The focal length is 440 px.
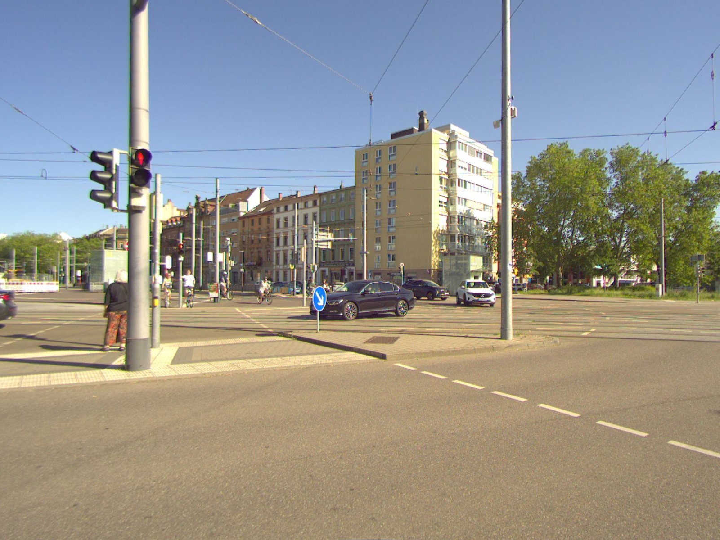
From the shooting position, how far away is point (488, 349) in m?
8.72

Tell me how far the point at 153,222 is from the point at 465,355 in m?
6.86

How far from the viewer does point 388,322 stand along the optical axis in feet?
46.9

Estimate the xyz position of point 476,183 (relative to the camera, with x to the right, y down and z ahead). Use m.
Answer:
(18.89, -13.38, 70.98)

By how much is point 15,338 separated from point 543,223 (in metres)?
59.9

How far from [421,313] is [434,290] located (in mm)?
18007

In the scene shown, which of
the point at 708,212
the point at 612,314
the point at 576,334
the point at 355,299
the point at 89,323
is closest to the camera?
the point at 576,334

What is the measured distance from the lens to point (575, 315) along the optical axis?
58.3ft

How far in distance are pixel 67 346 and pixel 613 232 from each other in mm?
63422

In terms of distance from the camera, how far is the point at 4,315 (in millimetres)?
12450

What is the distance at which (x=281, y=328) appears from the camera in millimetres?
12121

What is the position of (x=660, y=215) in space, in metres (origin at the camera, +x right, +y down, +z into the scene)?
(38.13, -6.65, 54.79)

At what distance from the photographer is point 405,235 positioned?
6666 cm

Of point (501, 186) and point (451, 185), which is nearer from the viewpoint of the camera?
point (501, 186)

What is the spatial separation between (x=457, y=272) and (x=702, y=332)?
35.6 m

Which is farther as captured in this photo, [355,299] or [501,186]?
[355,299]

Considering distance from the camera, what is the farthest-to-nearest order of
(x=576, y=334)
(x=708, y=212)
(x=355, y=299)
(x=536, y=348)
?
(x=708, y=212), (x=355, y=299), (x=576, y=334), (x=536, y=348)

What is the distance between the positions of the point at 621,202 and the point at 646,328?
52.9 m

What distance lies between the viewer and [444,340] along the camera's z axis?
9.03m

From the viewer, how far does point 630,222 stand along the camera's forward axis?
5458cm

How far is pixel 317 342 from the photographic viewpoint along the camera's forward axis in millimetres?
9505

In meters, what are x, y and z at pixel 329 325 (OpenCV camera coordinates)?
(-0.87, 1.56, 13.01)

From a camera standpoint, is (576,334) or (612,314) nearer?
(576,334)
